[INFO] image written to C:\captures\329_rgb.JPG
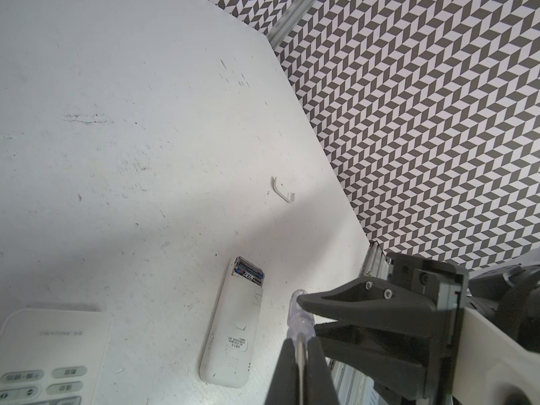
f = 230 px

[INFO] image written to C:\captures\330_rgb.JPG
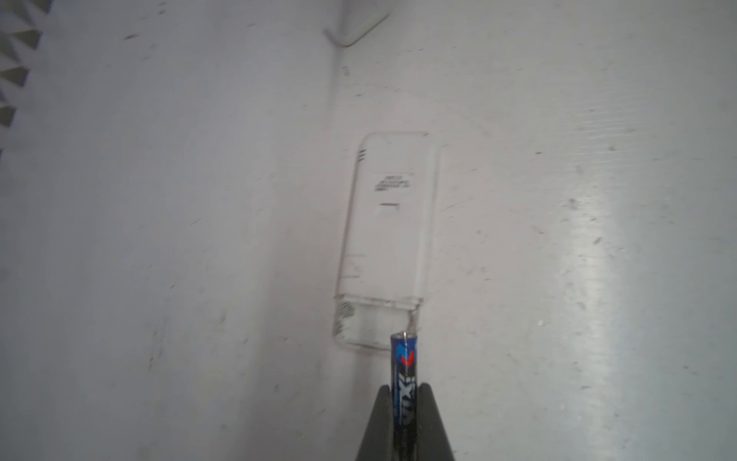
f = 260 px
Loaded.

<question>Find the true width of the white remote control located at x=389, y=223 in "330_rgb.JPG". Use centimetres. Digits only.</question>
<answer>6.1</answer>
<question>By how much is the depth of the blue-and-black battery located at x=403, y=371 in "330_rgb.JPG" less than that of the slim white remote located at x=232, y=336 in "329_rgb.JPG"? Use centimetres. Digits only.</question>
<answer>16.9</answer>
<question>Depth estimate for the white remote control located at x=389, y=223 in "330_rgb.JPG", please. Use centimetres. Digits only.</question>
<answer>17.5</answer>
